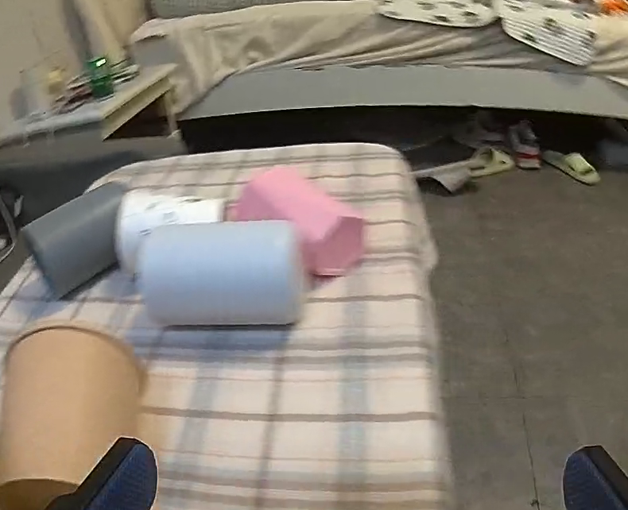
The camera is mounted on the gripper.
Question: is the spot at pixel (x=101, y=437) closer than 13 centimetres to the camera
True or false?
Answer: false

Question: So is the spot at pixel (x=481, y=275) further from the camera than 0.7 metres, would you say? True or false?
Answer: true

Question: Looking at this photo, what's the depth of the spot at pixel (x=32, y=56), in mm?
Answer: I'd say 1247 millimetres.

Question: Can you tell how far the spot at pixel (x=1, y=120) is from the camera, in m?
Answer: That's 1.160 metres.

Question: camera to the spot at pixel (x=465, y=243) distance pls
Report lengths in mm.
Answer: 1278 millimetres or so.

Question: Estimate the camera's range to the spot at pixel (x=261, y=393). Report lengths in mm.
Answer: I'd estimate 284 millimetres.

